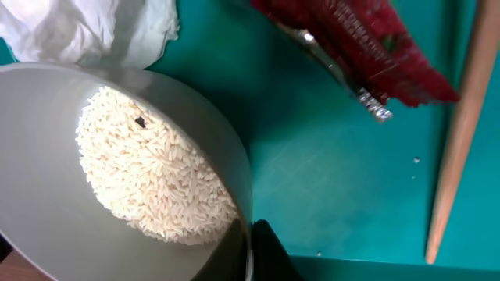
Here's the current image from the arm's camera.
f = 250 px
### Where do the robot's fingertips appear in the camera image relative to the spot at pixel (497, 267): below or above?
above

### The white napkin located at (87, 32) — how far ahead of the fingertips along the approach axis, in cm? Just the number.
2.5

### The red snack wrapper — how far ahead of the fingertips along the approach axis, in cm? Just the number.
1.2

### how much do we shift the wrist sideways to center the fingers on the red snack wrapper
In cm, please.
right by 3.2

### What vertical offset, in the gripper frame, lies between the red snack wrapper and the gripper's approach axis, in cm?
up by 7.0

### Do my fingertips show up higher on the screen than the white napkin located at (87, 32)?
no

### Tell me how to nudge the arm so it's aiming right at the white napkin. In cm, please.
left by 5.6 and up by 6.8

